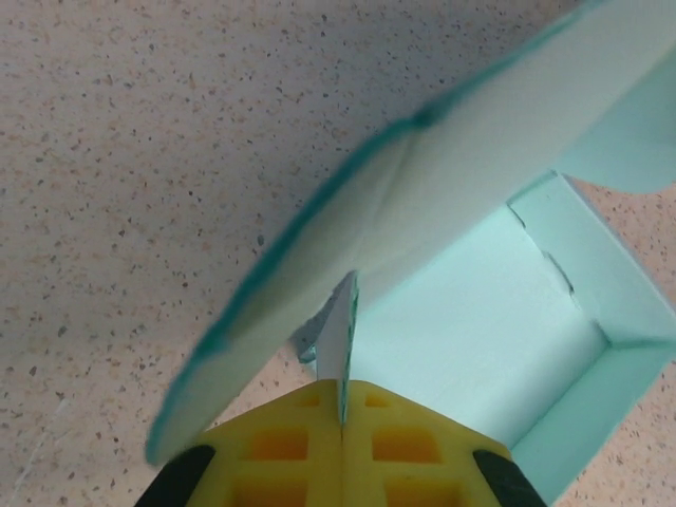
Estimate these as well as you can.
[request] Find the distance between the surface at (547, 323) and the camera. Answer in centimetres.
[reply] about 22.5 centimetres
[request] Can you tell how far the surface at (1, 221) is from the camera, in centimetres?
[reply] about 18.3 centimetres
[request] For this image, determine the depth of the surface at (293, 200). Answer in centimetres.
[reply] about 21.3 centimetres
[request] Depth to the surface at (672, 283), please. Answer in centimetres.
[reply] about 24.9 centimetres
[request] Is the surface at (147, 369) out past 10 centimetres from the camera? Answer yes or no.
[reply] yes
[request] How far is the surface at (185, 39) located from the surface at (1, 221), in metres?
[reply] about 0.128 metres
